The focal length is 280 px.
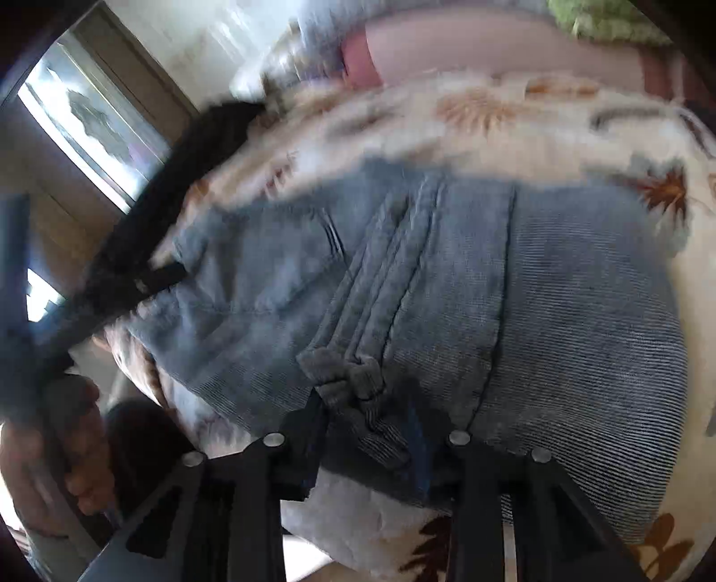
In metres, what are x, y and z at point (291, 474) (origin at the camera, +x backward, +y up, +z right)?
(-0.068, -0.046, -0.021)

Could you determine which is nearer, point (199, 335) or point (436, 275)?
point (436, 275)

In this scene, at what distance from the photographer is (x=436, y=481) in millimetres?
64

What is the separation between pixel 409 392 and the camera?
110 millimetres

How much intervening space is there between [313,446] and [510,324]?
0.102m

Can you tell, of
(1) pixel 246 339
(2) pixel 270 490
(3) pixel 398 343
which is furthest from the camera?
(1) pixel 246 339

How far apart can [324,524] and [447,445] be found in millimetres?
95

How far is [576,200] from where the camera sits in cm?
12.6

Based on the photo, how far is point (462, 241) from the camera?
14.5 cm

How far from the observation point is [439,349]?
12.5cm

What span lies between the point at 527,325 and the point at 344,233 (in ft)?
0.446

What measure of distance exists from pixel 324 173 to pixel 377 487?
0.908 feet

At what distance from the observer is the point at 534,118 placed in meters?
0.199

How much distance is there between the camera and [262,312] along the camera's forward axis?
19.1cm

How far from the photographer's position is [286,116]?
523 millimetres

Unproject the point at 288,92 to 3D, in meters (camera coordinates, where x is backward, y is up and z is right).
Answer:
(-0.553, 0.605, -0.204)

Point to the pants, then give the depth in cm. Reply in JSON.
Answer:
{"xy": [354, 375], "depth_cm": 12.7}

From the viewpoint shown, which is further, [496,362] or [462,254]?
[462,254]
